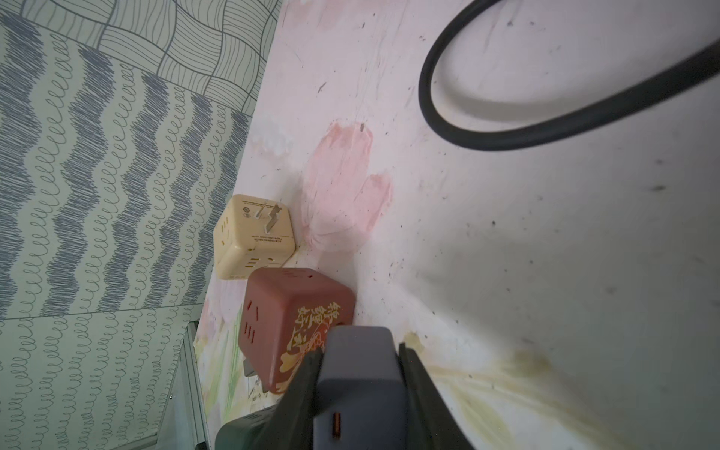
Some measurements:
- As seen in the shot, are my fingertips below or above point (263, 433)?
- In the shot, the fingertips are above point (263, 433).
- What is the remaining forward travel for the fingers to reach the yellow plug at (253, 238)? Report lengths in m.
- Approximately 0.125 m.
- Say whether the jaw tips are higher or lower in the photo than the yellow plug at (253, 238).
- The jaw tips are lower in the photo.
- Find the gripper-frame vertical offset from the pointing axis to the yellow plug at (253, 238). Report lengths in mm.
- Go 22 mm down.
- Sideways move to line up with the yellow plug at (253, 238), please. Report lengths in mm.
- About 90 mm to the left.
